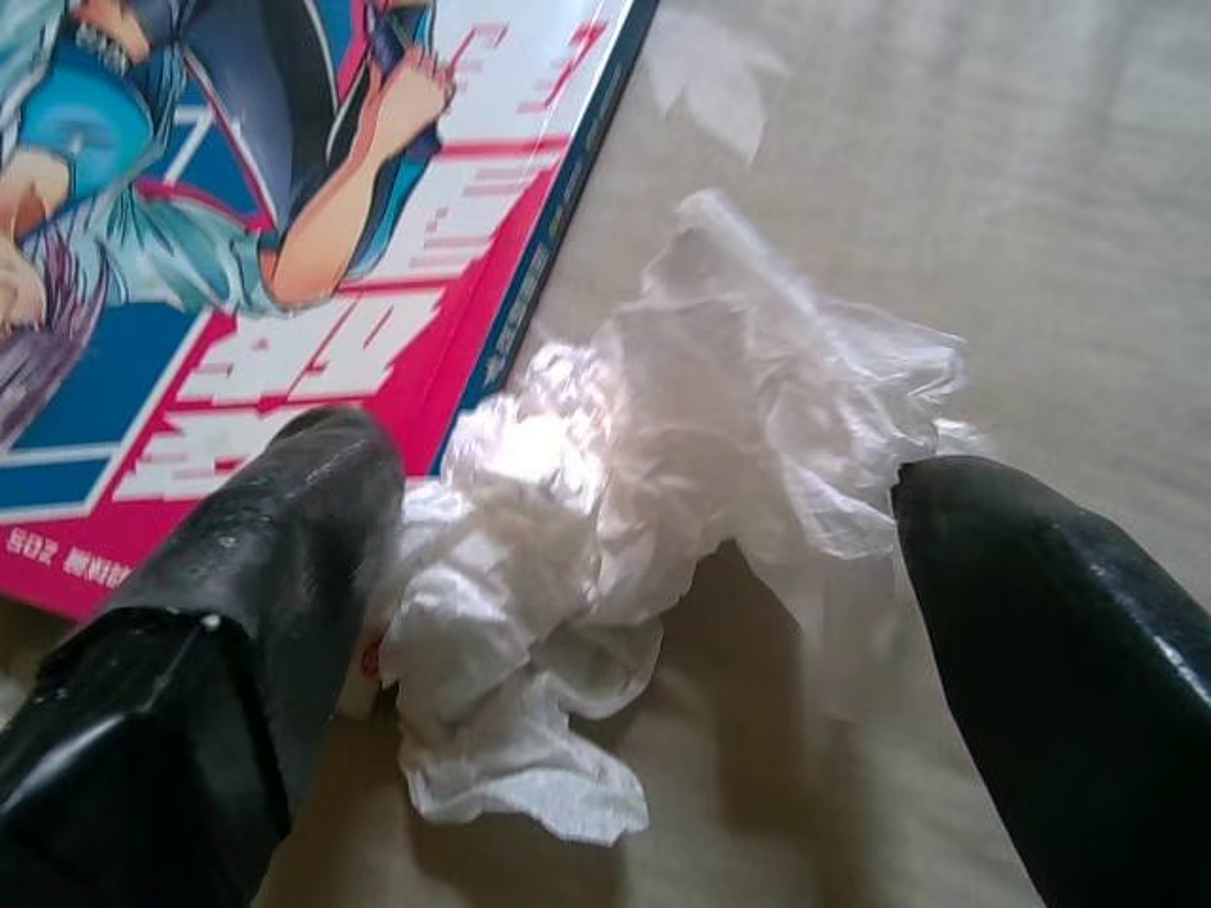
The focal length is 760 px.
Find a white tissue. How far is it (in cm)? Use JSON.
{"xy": [746, 407], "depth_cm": 9.4}
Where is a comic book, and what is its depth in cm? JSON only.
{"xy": [279, 207], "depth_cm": 13.5}
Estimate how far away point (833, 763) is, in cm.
11.2
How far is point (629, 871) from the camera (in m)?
0.107
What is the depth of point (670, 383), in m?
0.101
